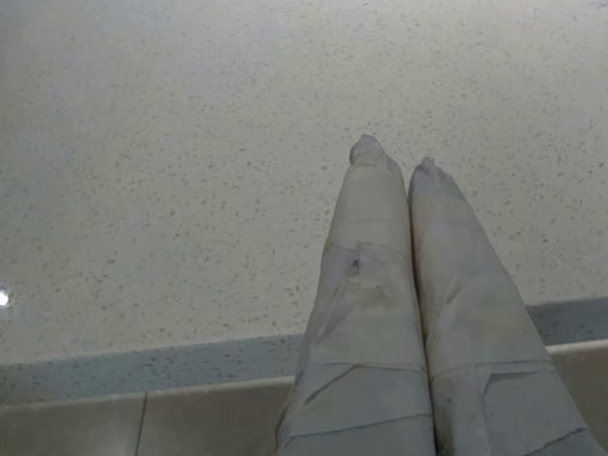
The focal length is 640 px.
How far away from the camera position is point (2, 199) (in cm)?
44.4

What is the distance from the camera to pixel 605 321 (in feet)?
1.051

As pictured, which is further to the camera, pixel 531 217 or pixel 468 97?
pixel 468 97

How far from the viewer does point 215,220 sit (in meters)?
0.396

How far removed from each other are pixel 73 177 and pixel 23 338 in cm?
13.6

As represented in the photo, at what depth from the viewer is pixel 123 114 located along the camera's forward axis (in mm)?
497

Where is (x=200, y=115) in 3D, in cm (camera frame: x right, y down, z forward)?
(-7.5, -8.3, 47.9)

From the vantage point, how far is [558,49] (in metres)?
0.471

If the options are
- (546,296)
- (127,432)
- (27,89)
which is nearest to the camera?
(546,296)

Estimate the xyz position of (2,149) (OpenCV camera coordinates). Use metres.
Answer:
(-0.220, -0.058, 0.487)

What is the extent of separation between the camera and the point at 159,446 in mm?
1273

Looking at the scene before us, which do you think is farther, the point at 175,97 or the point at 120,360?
the point at 175,97

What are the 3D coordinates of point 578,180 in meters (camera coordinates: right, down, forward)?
(0.164, -0.029, 0.370)

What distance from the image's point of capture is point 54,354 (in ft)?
1.120

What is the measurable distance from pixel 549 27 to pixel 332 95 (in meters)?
0.184

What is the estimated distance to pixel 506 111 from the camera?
42.8 cm

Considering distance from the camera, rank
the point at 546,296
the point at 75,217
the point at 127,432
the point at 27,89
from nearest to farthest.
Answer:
the point at 546,296 < the point at 75,217 < the point at 27,89 < the point at 127,432

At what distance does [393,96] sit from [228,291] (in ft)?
0.648

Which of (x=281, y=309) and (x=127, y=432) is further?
(x=127, y=432)

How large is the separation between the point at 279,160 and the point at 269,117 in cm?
5.0

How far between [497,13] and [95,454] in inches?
44.64

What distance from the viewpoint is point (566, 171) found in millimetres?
377

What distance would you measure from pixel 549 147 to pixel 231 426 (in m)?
1.029
